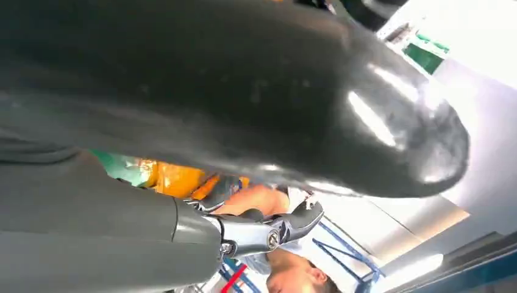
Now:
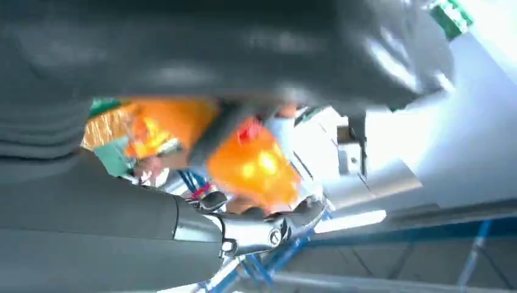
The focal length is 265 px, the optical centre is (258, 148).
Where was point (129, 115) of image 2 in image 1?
hidden
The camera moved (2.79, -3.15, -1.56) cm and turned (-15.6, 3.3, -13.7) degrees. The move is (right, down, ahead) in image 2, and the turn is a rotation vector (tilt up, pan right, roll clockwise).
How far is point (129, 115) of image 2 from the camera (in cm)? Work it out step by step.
In image 1: hidden, so can't triangulate
Depth: about 53.9 cm
